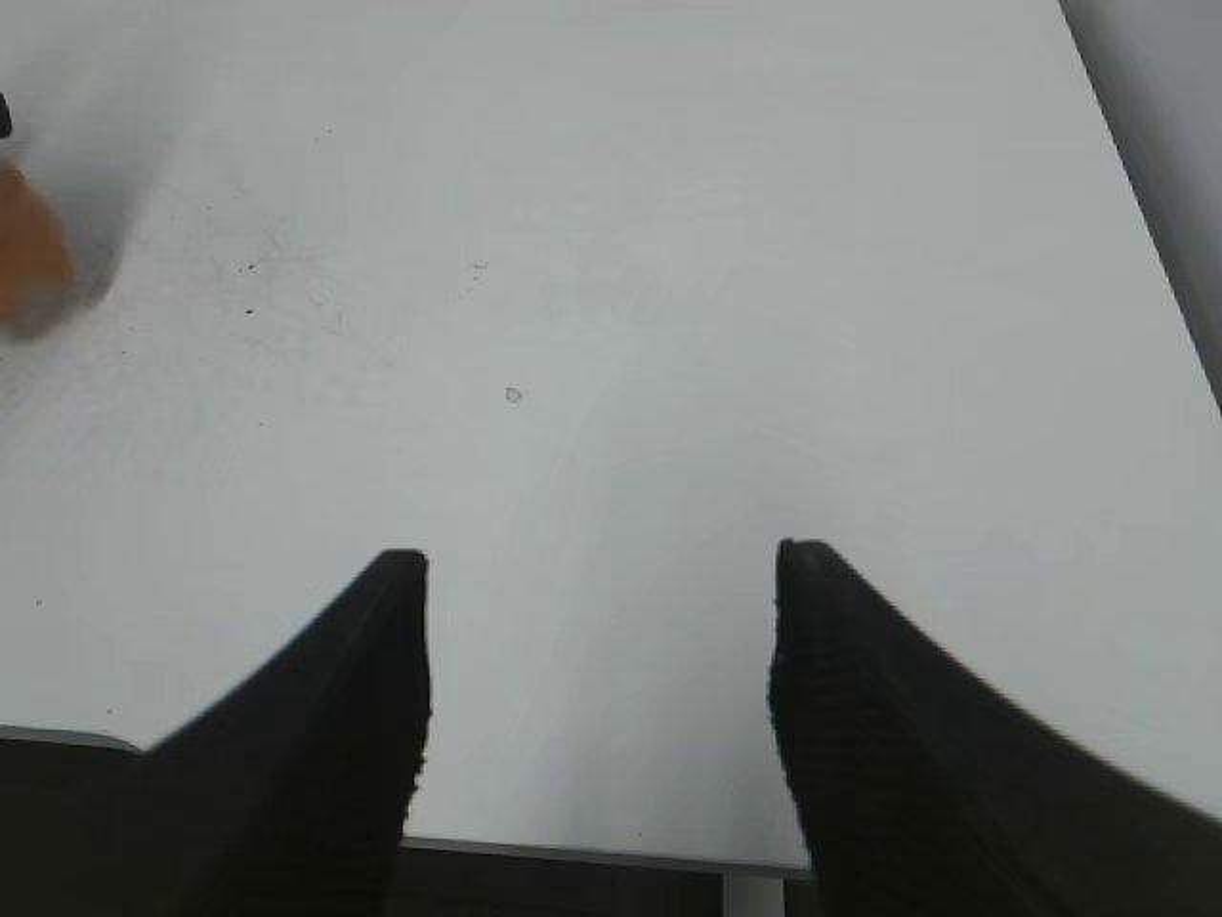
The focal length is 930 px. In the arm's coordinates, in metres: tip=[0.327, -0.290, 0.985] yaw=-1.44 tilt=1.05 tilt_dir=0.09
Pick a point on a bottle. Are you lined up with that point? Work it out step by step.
Bottle: at (29, 251)
Where the gripper would land if it went straight down: (554, 913)
Error right in the image ~ -0.232 m
Error up in the image ~ 0.255 m
Image right, in the arm's axes = (cos(yaw), sin(yaw)) = (cos(-1.44), sin(-1.44)) = (0.130, -0.991)
Image up, in the arm's axes = (-sin(yaw), cos(yaw)) = (0.991, 0.130)
Move = error right * image right + error up * image up = -0.232 * (0.130, -0.991) + 0.255 * (0.991, 0.130) = (0.223, 0.263) m
Target = tip + move = (0.327, -0.290) + (0.223, 0.263) = (0.550, -0.027) m
Distance to move = sqrt(0.223**2 + 0.263**2) = 0.345 m
Lined up (within 0.02 m)? 0.345 >= 0.02, so no
